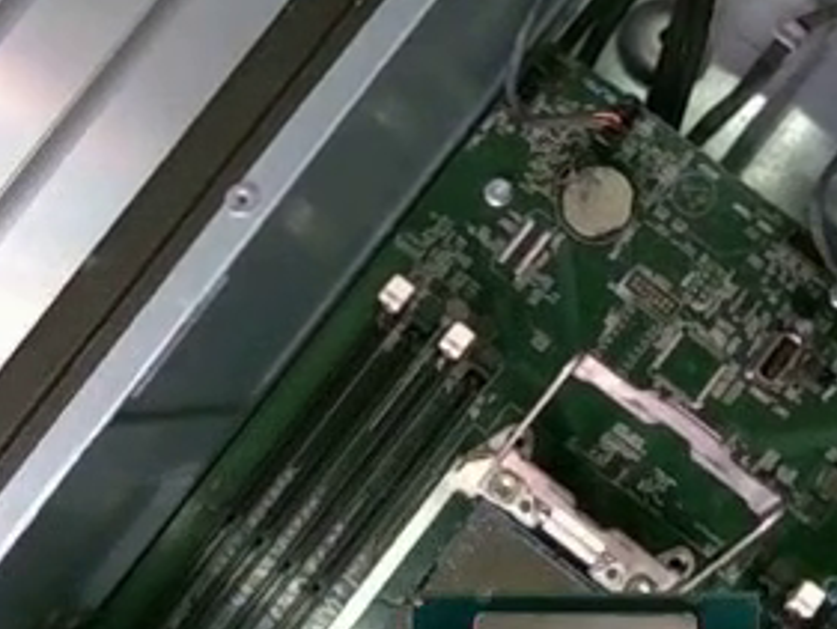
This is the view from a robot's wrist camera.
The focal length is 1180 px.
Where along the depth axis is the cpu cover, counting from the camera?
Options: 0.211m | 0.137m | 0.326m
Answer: 0.326m
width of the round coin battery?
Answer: 0.021m
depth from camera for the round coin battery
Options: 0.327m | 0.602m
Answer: 0.327m
